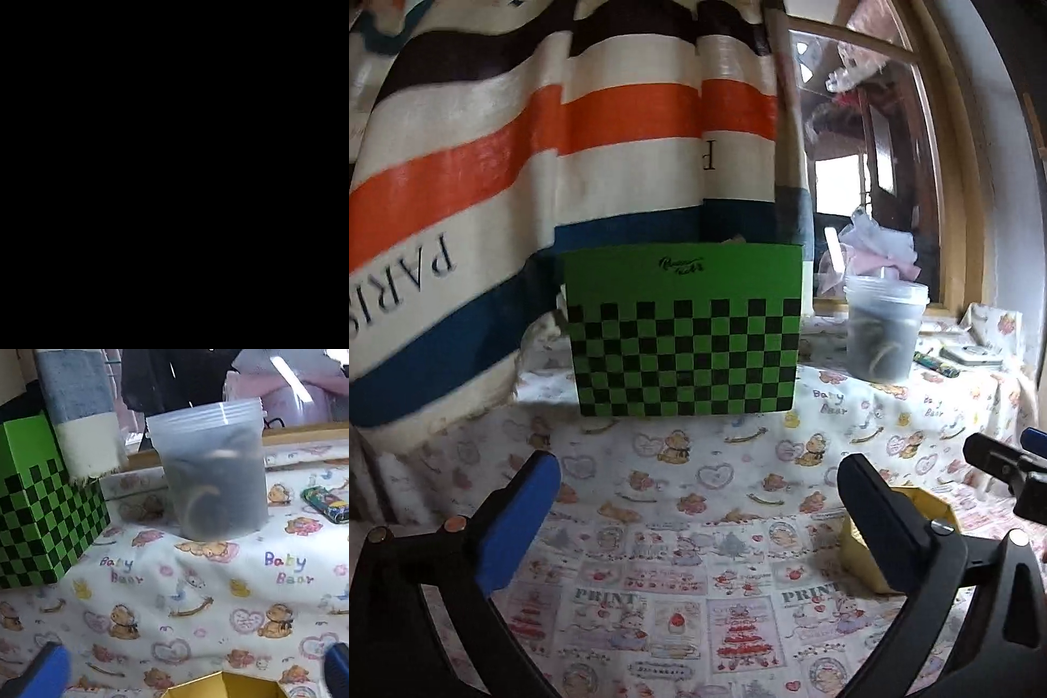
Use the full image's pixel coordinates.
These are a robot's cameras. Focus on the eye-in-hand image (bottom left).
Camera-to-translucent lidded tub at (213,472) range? 23.1 centimeters
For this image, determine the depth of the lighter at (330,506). 24.9 centimeters
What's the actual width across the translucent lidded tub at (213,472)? 7.7 centimeters
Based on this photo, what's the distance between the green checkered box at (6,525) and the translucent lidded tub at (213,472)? 16.5 centimeters
